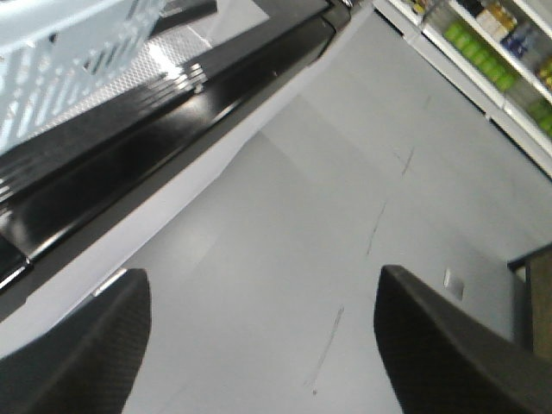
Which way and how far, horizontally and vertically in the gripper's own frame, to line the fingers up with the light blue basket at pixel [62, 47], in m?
0.112m to the left; 0.057m up.

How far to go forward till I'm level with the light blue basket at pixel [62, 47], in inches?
Roughly 6.1in.

